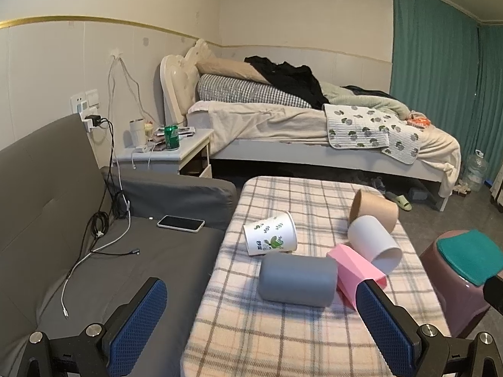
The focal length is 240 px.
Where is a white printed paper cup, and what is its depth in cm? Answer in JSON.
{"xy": [272, 234], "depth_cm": 37.6}
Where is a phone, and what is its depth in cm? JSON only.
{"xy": [168, 222], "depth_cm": 79.1}
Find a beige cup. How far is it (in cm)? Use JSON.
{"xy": [365, 203], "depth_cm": 42.2}
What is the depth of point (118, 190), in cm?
78.0
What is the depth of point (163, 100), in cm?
132.8
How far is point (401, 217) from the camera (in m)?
1.411
